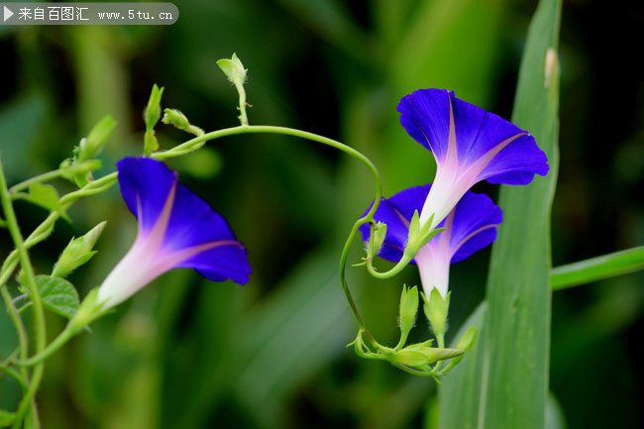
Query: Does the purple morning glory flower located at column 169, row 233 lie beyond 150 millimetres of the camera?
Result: Yes
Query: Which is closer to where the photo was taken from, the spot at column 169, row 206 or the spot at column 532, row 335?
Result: The spot at column 169, row 206
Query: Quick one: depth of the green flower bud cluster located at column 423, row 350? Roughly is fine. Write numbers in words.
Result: Three hundred fourteen millimetres
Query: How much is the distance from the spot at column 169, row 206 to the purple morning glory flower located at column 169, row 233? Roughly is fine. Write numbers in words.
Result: Twelve millimetres
